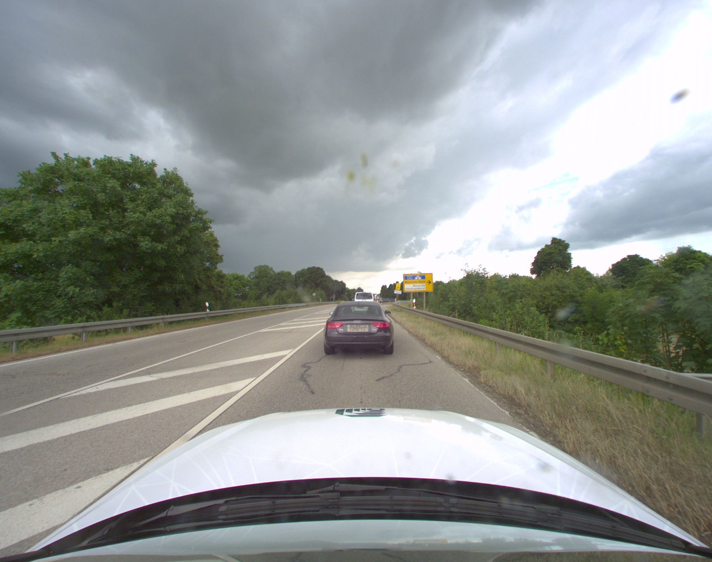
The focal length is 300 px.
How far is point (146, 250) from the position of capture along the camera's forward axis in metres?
14.3

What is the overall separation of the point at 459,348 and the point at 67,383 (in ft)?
26.9

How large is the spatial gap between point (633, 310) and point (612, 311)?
4.28ft

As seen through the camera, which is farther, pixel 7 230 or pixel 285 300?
pixel 285 300

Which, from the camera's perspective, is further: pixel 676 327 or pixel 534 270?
pixel 534 270

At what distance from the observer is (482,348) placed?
6.87m

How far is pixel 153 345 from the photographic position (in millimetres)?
9840

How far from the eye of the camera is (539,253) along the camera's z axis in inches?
1214

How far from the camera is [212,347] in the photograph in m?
9.16

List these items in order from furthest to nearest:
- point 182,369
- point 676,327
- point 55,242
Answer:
point 55,242
point 182,369
point 676,327

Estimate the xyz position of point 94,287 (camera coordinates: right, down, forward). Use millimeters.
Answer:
(-12976, 336, 14963)

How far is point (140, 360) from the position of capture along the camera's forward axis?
7.48 meters

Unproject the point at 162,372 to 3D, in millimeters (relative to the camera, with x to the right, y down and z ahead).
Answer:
(-3962, 1855, 6106)

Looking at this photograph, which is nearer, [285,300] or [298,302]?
[285,300]

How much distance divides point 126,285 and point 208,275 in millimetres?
10189

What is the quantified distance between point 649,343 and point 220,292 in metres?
26.2

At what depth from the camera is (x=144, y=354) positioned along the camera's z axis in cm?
822

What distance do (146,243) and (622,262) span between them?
76877 millimetres

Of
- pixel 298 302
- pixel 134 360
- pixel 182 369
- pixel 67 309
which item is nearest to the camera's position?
pixel 182 369

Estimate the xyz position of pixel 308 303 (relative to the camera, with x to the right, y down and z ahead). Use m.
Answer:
(-8.25, 4.01, 52.33)

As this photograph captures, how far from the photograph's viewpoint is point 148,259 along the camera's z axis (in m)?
15.6

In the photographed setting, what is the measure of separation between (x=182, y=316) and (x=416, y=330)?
1196cm

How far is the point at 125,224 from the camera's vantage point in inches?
697
